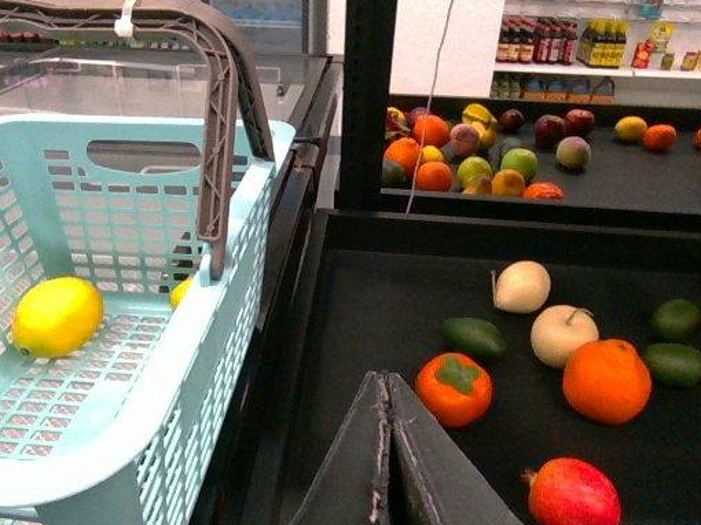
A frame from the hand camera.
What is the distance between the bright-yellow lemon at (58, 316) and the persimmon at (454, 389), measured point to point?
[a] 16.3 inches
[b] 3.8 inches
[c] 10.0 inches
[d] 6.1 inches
[a]

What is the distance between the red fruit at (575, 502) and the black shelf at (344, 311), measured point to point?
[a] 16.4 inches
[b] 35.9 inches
[a]

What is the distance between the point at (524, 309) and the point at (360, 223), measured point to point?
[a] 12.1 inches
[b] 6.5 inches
[a]

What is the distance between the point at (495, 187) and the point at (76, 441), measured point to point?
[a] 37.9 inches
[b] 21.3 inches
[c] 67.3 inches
[a]

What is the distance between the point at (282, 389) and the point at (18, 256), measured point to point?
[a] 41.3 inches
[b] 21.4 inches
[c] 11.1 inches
[c]

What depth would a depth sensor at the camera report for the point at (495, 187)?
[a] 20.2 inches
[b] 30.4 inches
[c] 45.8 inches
[c]

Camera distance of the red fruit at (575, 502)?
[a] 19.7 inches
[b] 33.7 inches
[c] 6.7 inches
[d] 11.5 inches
[a]

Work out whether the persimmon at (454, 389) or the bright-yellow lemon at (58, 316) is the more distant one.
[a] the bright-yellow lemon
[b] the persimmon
[b]

